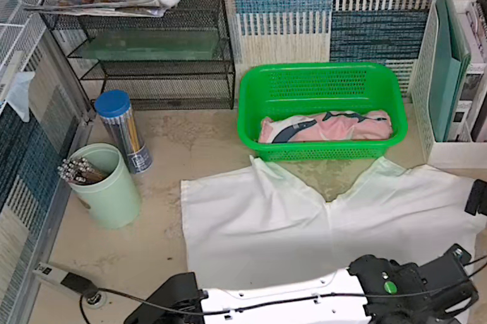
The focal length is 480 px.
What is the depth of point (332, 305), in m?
0.508
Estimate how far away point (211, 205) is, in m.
1.036
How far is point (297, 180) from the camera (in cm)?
106.7
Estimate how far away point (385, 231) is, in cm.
98.4
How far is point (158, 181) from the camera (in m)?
1.075
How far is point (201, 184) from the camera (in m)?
1.067
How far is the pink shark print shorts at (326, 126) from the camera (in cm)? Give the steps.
Physical span ≈ 29.7 cm
Edge pixels: (260, 129), (391, 123)
Span in pixels = √((391 - 260)² + (129 - 123)²) = 131 px
Depth = focal length × physical span / span in pixels = 480 × 29.7 / 131 = 108.8 cm
